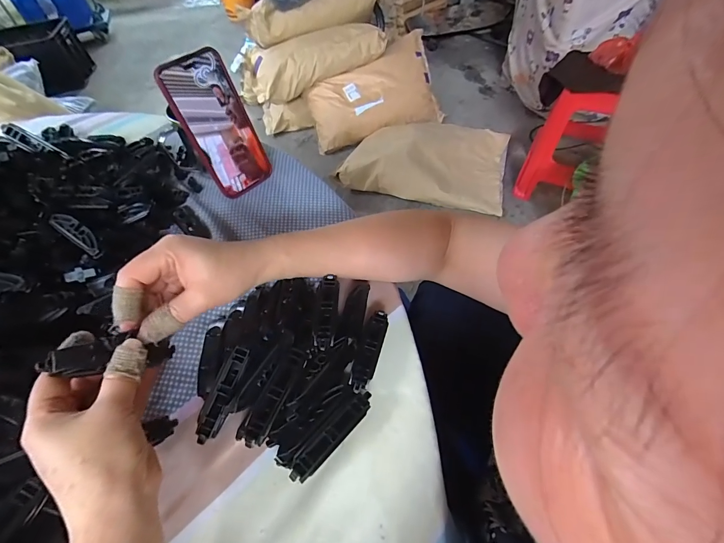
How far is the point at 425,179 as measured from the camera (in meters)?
1.58

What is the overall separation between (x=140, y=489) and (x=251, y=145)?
0.39 metres

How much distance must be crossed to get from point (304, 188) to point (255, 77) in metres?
1.78

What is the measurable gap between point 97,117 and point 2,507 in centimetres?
62.4

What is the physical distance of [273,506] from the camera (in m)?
0.26

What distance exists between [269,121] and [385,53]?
76.2 cm

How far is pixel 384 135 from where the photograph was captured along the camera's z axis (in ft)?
5.68

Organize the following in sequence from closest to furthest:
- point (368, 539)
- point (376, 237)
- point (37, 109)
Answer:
point (368, 539), point (376, 237), point (37, 109)

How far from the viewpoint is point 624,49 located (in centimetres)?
121.2

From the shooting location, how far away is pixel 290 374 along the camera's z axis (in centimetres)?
29.2

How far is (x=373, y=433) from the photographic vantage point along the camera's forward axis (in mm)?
288

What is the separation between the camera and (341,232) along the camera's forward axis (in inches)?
13.61

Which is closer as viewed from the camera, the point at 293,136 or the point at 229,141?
the point at 229,141

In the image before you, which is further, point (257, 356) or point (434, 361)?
point (434, 361)

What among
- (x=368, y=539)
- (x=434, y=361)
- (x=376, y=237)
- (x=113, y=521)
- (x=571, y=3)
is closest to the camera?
(x=113, y=521)

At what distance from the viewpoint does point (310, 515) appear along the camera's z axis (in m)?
0.26

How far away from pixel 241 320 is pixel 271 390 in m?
0.09

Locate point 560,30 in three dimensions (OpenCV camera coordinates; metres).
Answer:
(0.946, -1.150, 1.722)

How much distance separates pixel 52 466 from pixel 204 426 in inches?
3.81

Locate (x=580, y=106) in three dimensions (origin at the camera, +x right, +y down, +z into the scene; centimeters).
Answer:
(77.2, -58.4, 127.7)

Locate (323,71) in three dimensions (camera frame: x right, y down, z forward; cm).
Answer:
(-19.5, -100.7, 181.7)

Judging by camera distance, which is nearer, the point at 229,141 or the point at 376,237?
the point at 376,237

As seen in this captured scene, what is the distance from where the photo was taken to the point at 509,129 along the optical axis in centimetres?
204.7
